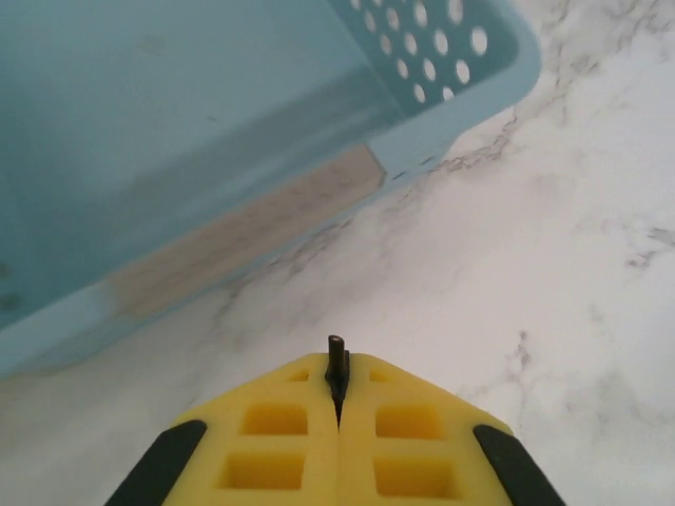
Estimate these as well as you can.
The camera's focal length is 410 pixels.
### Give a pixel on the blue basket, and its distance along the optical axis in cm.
(x=212, y=158), 20.0 cm

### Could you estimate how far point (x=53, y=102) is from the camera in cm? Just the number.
20.4

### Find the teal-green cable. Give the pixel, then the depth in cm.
Not found

